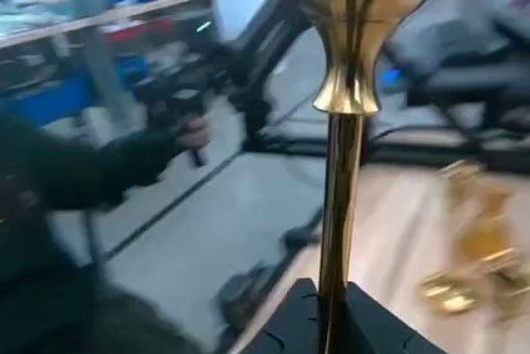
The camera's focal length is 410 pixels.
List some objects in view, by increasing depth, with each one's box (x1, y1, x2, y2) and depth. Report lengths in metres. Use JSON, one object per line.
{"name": "brass candle holder part", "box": [298, 0, 425, 115], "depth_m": 0.075}
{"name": "round brass dish", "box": [418, 272, 479, 314], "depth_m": 0.472}

